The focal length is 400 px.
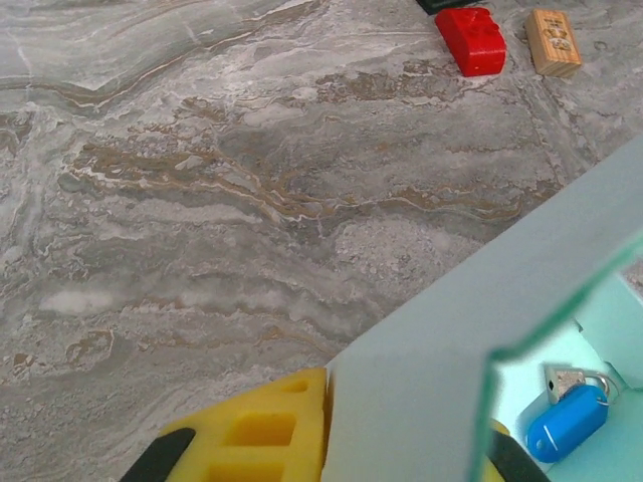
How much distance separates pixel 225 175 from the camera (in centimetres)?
23.7

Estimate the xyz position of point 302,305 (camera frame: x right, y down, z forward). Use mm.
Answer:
(-13, 34, 211)

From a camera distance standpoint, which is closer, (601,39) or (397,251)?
(397,251)

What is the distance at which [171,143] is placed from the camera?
242 millimetres

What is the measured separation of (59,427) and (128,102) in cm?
18.8

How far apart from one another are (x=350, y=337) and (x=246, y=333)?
0.054 m

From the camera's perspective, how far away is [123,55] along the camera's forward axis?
265 mm

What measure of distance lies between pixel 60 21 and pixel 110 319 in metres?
0.220

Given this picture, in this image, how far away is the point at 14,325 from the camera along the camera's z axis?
0.618 feet

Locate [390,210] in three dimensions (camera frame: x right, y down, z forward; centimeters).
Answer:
(3.9, -1.9, 24.2)

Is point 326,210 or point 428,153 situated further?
point 428,153

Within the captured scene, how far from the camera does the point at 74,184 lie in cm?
22.3

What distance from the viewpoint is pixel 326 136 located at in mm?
259

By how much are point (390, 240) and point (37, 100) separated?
234 mm

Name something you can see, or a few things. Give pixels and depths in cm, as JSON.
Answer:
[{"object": "blue tag", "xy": [568, 424], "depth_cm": 19.0}]

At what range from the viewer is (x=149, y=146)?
9.40 inches

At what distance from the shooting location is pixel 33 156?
0.743 feet

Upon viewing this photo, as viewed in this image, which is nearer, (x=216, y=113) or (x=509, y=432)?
(x=509, y=432)
